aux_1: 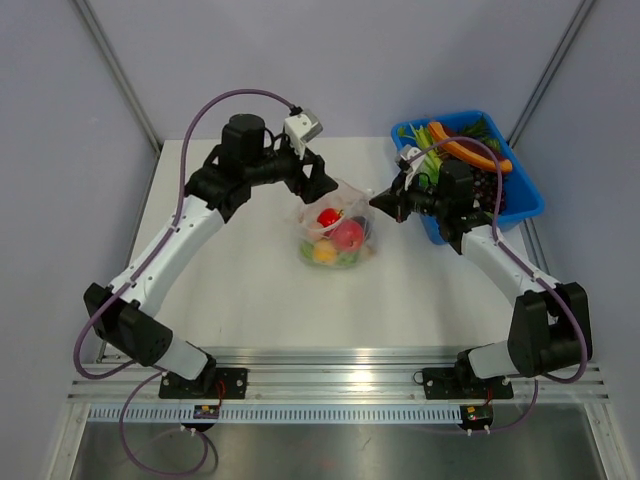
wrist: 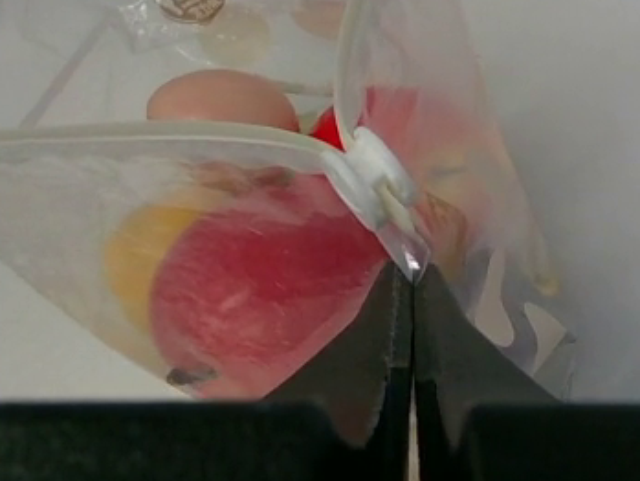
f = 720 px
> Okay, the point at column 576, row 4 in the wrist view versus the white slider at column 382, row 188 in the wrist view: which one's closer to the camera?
The white slider at column 382, row 188 in the wrist view
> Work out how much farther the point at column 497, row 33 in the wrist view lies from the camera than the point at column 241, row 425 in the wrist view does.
382mm
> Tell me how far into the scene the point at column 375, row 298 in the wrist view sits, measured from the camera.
121mm
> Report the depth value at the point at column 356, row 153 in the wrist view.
120mm
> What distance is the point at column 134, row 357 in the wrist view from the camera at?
381mm
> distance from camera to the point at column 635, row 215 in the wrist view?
352mm
